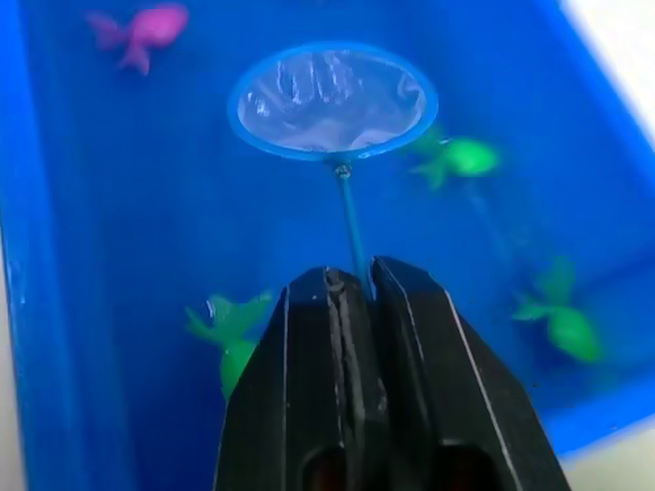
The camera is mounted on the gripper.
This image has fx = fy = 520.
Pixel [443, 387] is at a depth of 6 centimetres.
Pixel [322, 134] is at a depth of 18 centimetres.
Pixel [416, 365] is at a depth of 6 centimetres.
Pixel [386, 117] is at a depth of 18 centimetres.
